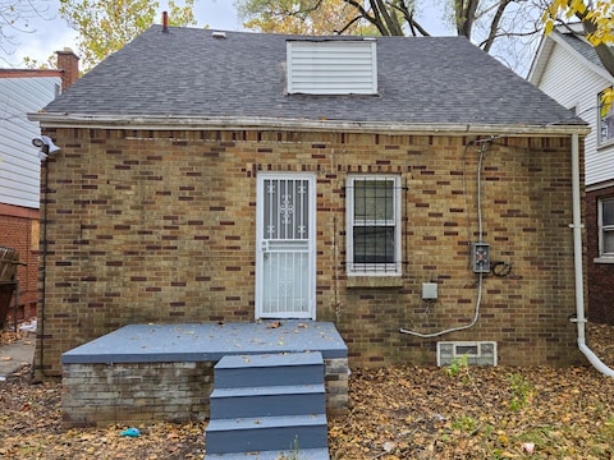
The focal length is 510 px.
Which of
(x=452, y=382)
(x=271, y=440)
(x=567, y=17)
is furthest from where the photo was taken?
(x=567, y=17)

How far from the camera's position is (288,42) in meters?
8.14

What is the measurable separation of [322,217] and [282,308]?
1380 millimetres

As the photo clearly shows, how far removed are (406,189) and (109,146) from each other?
13.3 feet

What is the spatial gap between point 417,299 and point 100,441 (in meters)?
4.16

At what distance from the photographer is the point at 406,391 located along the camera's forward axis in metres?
5.89

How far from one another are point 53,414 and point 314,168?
4.24 meters

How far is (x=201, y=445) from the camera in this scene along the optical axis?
4.70 meters

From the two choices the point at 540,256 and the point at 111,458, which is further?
the point at 540,256

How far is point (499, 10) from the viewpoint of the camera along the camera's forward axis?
17722mm

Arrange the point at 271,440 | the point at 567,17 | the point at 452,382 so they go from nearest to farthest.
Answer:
the point at 271,440, the point at 452,382, the point at 567,17

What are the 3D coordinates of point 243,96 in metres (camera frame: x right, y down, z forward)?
(-0.94, -2.00, 7.64)

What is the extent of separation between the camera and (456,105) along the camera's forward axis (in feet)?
24.6

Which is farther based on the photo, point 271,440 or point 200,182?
point 200,182

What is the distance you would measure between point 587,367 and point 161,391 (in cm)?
559

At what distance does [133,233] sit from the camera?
22.8 feet

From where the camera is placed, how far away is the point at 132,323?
6882 millimetres

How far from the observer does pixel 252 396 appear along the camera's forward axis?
4.61 meters

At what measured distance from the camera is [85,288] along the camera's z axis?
6898mm

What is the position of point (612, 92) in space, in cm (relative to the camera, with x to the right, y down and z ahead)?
(380, -171, 604)

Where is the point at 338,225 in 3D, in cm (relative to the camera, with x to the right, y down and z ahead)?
(44, -6, 701)

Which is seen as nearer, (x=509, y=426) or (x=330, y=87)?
(x=509, y=426)

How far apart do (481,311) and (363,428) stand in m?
2.96
